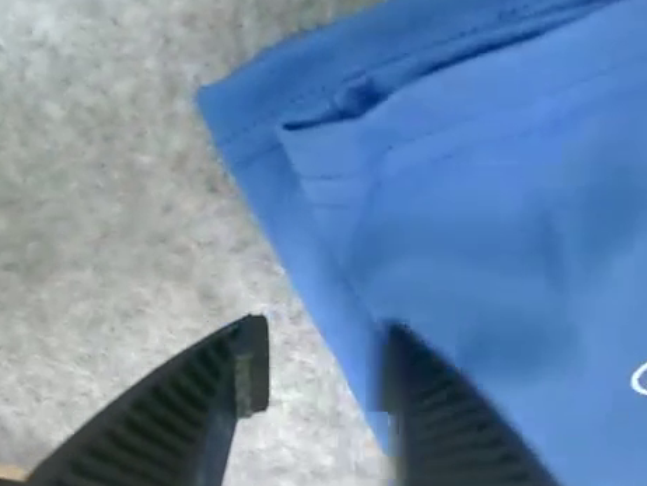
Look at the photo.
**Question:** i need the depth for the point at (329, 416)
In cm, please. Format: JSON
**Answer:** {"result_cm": 21.3}

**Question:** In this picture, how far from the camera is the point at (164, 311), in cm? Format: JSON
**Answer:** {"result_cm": 19.2}

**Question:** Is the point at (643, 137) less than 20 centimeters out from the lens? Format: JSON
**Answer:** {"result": true}

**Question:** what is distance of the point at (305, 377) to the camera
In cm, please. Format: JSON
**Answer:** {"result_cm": 20.3}

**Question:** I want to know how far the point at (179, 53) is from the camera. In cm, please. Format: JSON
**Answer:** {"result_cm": 14.6}

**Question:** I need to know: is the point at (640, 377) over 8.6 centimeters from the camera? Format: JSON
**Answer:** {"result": true}

